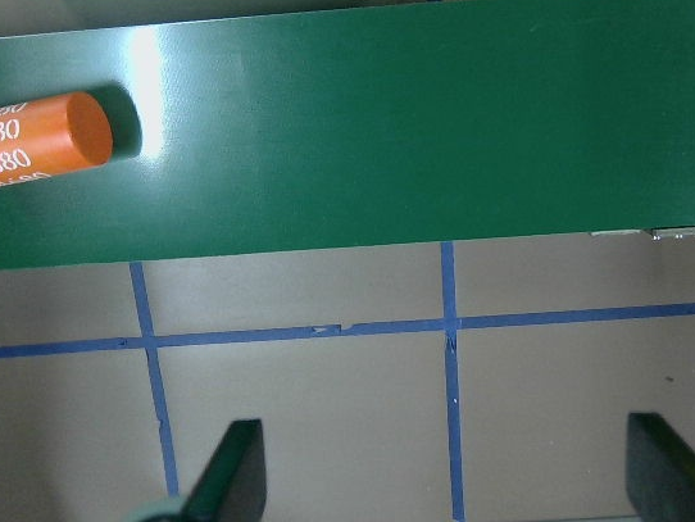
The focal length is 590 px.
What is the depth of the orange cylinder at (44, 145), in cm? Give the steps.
Physical size ≈ 4.6 cm
Edge pixels: (35, 100), (51, 175)
Size in pixels = sqrt((51 - 35)^2 + (175 - 100)^2) = 77 px
Distance = focal length * physical size / size in pixels = 590 * 4.6 / 77 = 35.2 cm
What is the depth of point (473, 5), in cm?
35.6
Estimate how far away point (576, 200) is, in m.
0.38
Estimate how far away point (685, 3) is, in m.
0.35
